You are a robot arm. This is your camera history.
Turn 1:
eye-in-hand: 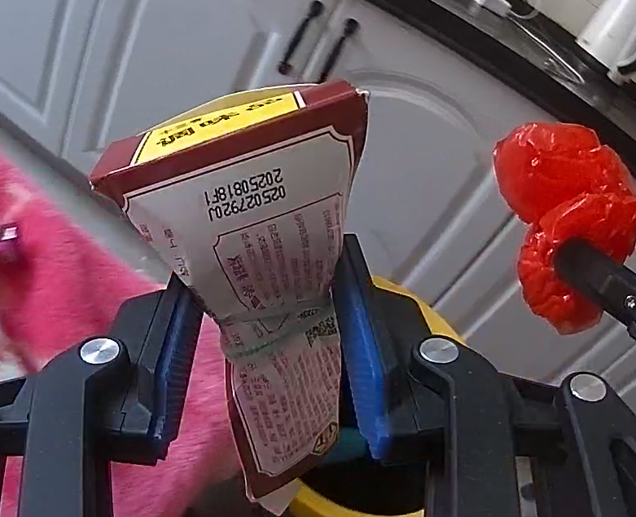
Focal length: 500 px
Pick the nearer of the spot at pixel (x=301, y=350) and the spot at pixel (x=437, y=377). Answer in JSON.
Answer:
{"answer": "spot at pixel (x=437, y=377)"}
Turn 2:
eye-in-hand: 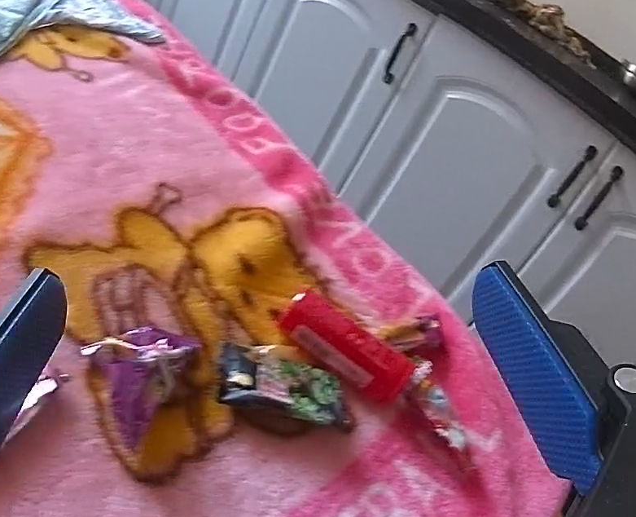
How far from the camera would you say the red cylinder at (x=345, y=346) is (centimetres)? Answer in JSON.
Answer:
{"answer_cm": 31.5}
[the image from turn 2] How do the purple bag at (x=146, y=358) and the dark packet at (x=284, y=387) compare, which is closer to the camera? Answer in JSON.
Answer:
{"answer": "purple bag"}
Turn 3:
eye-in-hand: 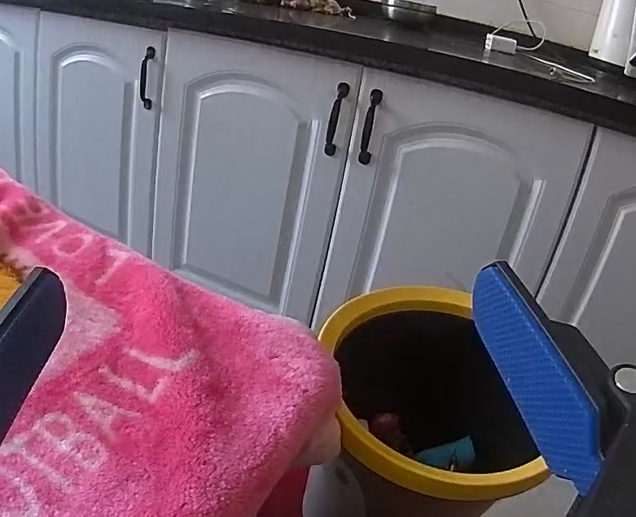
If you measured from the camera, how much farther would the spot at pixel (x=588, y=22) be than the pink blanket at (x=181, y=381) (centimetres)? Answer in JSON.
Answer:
{"answer_cm": 73.6}
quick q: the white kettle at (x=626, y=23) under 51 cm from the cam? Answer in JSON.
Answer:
{"answer": false}
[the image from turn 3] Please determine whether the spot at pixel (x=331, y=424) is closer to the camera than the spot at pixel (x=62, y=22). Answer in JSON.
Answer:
{"answer": true}
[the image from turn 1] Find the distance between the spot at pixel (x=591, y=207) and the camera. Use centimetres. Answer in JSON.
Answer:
{"answer_cm": 18.1}
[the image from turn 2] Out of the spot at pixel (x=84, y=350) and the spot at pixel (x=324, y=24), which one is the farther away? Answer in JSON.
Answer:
{"answer": "spot at pixel (x=324, y=24)"}
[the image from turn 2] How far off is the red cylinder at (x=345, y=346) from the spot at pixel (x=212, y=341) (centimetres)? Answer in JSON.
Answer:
{"answer_cm": 8.2}
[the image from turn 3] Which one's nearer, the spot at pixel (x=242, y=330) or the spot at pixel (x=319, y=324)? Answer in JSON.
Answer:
{"answer": "spot at pixel (x=242, y=330)"}
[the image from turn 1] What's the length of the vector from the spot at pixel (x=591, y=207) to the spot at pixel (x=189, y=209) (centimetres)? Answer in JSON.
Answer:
{"answer_cm": 16.0}
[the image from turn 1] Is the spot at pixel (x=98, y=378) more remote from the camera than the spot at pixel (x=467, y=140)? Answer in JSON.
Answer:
{"answer": false}
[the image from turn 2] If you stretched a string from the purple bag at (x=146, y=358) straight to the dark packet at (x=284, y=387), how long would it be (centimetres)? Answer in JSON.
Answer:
{"answer_cm": 8.6}
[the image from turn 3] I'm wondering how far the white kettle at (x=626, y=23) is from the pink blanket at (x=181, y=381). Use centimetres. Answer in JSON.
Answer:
{"answer_cm": 110.8}
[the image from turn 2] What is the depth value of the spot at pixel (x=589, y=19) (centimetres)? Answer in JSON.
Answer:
{"answer_cm": 108.2}
